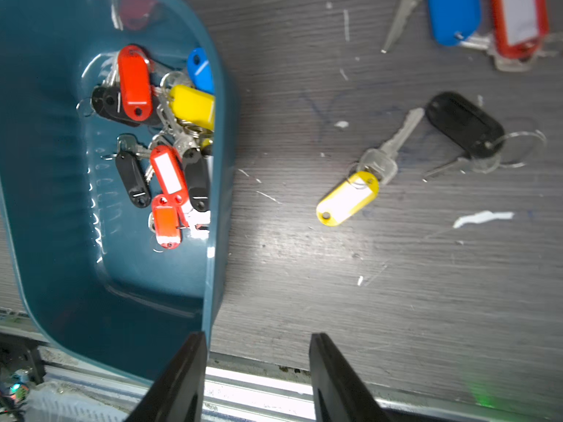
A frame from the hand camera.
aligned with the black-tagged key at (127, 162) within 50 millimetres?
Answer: No.
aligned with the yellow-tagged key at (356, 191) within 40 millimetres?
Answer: No.
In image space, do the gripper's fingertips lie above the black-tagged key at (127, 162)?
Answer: No.
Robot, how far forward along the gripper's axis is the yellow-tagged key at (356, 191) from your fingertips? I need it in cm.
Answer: About 9.9 centimetres.
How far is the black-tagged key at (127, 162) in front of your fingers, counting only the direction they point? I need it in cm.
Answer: About 13.4 centimetres.
